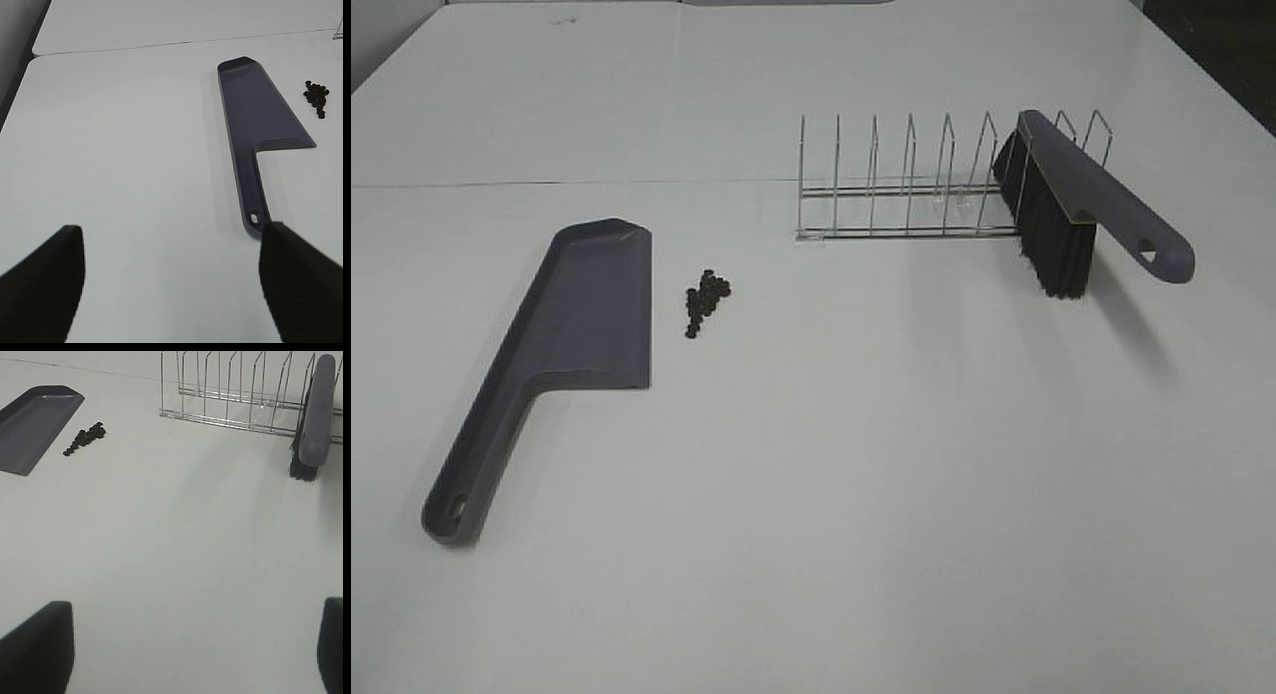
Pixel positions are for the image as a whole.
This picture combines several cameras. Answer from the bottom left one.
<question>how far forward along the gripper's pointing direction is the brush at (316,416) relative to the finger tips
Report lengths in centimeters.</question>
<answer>33.7 cm</answer>
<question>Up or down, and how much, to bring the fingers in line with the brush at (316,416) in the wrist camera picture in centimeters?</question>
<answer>1.6 cm up</answer>
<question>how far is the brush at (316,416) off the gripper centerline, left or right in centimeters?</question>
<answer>13.2 cm to the right</answer>
